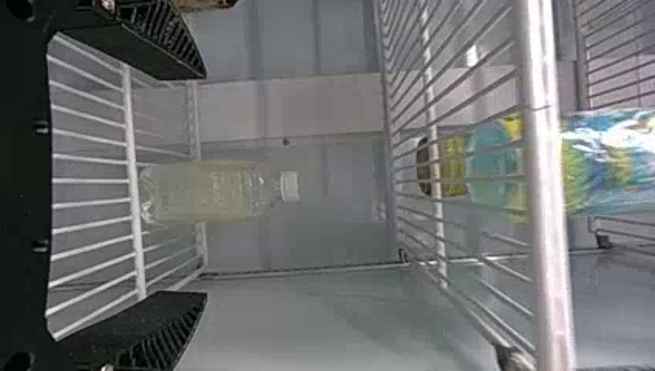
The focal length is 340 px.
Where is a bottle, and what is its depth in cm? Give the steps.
Pixel: (201, 190)
Opposite edges: (217, 161), (221, 220)
Size in pixels = √((221 - 217)² + (220 - 161)²) = 59 px
True size ≈ 5.8 cm
Depth = focal length × true size / size in pixels = 340 × 5.8 / 59 = 33.4 cm
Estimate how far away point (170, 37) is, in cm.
14.5
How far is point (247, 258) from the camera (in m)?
0.492
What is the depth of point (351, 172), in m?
0.501
